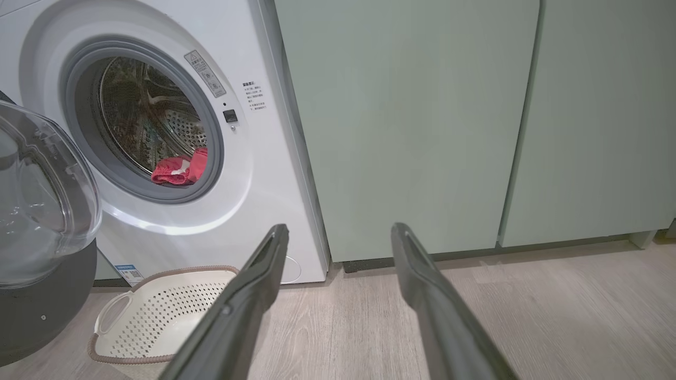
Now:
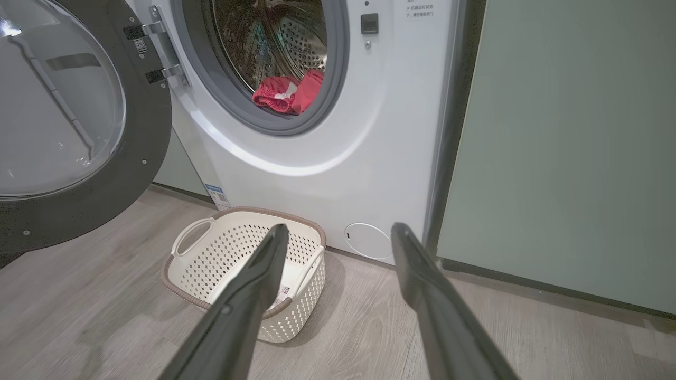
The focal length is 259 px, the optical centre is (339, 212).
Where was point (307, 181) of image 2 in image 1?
[214, 234]
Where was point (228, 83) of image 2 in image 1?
[126, 170]
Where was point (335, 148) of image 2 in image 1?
[230, 201]
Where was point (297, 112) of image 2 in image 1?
[193, 181]
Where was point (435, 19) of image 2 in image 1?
[268, 110]
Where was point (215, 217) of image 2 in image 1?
[133, 290]
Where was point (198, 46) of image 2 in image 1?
[93, 146]
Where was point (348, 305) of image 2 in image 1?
[277, 327]
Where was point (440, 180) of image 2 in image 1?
[313, 206]
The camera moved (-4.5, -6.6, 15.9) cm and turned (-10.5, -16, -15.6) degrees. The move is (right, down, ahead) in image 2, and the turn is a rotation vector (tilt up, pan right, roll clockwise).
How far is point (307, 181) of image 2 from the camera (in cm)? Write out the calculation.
Same point in image 1: (214, 234)
Lens distortion: small
Without the rotation = (214, 234) rotated by (10.5, 16, 15.6) degrees = (298, 164)
Shift in y = 164 − 181 = -17 px
Pixels from centre = 164 − 212 = -48 px
Depth = (focal length × move down − pixels from centre × move ahead) / shift = (259 × (-6.6) − (-48) × 15.9) / (-17) = (-1709.4 − (-763.2)) / (-17) = -946.2 / (-17) = 55.7 cm
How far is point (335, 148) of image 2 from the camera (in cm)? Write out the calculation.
Same point in image 1: (230, 201)
Lens distortion: small
Without the rotation = (230, 201) rotated by (10.5, 16, 15.6) degrees = (318, 137)
Shift in x = 318 − 335 = -17 px
Pixels from centre = 318 − 339 = -21 px
Depth = (focal length × move right − pixels from centre × move ahead) / shift = (259 × (-4.5) − (-21) × 15.9) / (-17) = (-1165.5 − (-333.9)) / (-17) = -831.6 / (-17) = 48.9 cm
